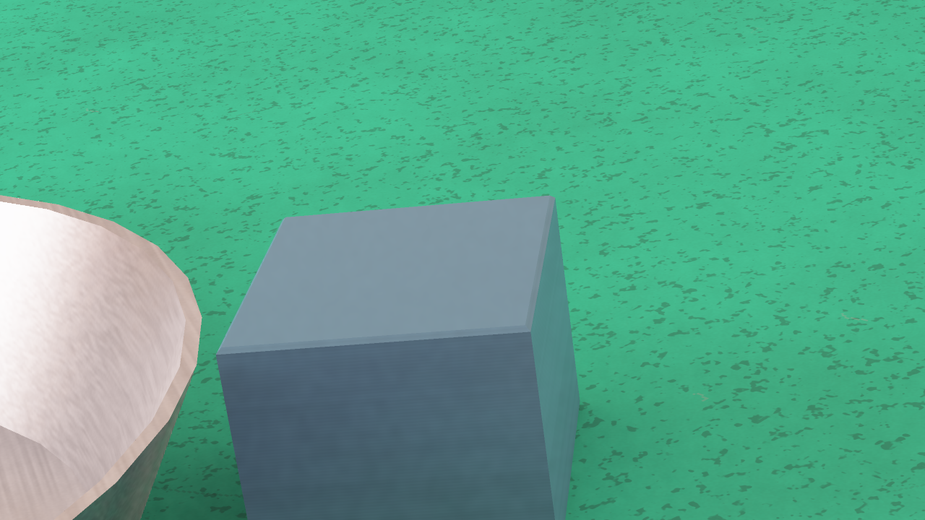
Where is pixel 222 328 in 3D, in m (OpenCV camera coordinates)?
(-0.057, 0.016, 0.494)

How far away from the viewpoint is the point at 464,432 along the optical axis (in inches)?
14.44

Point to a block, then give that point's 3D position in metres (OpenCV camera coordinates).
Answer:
(406,367), at (-0.010, 0.019, 0.363)

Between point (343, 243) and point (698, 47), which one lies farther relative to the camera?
point (698, 47)

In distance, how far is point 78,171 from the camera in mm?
616

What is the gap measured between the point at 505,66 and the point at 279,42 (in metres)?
0.098

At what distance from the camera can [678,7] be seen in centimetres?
69.2

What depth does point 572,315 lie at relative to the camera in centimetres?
47.5

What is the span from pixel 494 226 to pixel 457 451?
0.053m

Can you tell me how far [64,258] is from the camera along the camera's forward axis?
443 millimetres

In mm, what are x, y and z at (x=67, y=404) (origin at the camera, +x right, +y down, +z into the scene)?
(-82, 30, 433)

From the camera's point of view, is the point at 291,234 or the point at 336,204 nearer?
the point at 291,234

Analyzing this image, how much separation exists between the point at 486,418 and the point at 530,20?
1.159 feet

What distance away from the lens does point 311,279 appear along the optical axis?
390 mm

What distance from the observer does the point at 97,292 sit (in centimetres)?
43.2

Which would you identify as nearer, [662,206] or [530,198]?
[530,198]

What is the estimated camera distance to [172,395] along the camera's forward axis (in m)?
0.355

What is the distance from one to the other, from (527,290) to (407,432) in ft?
0.108
